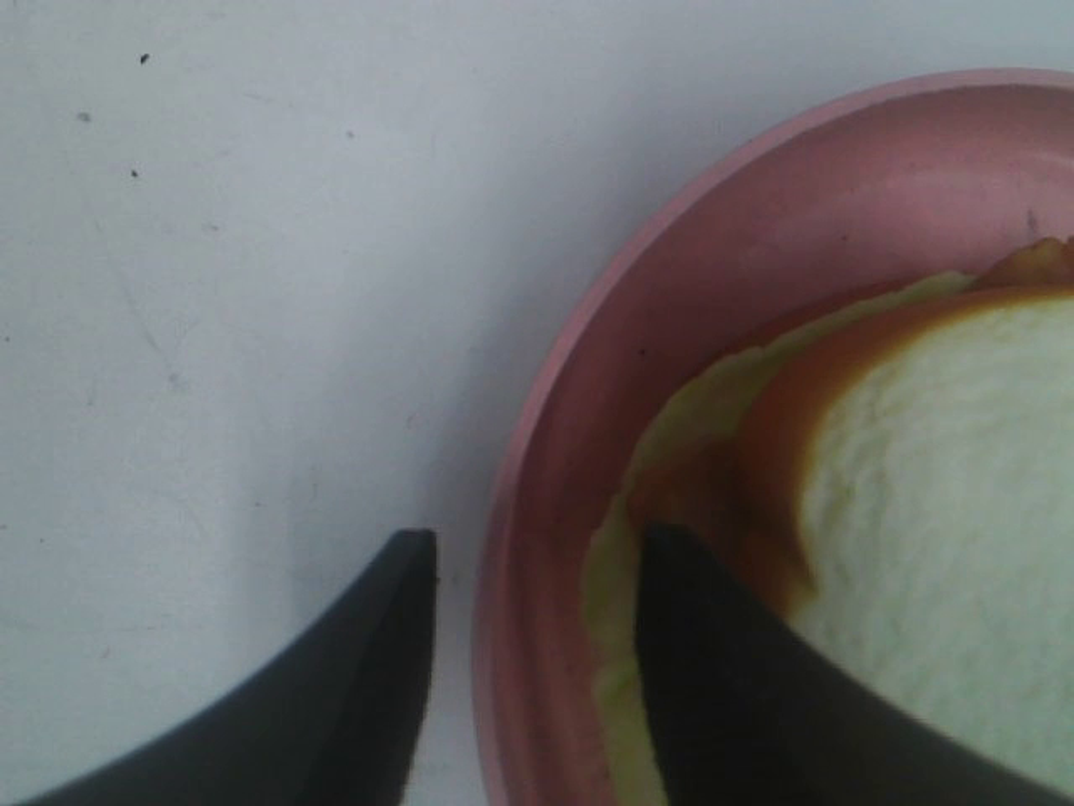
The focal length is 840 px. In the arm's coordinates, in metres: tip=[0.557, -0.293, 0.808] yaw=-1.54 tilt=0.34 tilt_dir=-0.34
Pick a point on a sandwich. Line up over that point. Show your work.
Sandwich: at (940, 502)
Going straight down, the gripper lands at: (513, 538)
Offset right in the picture ~ 0.066 m
Offset up in the picture ~ 0.010 m
Picture right, in the arm's axes = (cos(yaw), sin(yaw)) = (cos(-1.54), sin(-1.54)) = (0.031, -1.000)
Picture up, in the arm's axes = (-sin(yaw), cos(yaw)) = (1.000, 0.031)
Move = offset right * picture right + offset up * picture up = 0.066 * (0.031, -1.000) + 0.010 * (1.000, 0.031) = (0.012, -0.066) m
Target = tip + move = (0.557, -0.293) + (0.012, -0.066) = (0.569, -0.359) m
Length of the move = sqrt(0.012**2 + (-0.066)**2) = 0.067 m
Already lined up (within 0.02 m)? 0.067 >= 0.02, so no
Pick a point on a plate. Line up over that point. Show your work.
Plate: at (552, 420)
Going straight down, the gripper lands at: (513, 538)
Offset right in the picture ~ 0.008 m
Offset up in the picture ~ 0.021 m
Picture right, in the arm's axes = (cos(yaw), sin(yaw)) = (cos(-1.54), sin(-1.54)) = (0.031, -1.000)
Picture up, in the arm's axes = (-sin(yaw), cos(yaw)) = (1.000, 0.031)
Move = offset right * picture right + offset up * picture up = 0.008 * (0.031, -1.000) + 0.021 * (1.000, 0.031) = (0.021, -0.007) m
Target = tip + move = (0.557, -0.293) + (0.021, -0.007) = (0.578, -0.300) m
Length of the move = sqrt(0.021**2 + (-0.007)**2) = 0.022 m
Already lined up (within 0.02 m)? 0.022 >= 0.02, so no
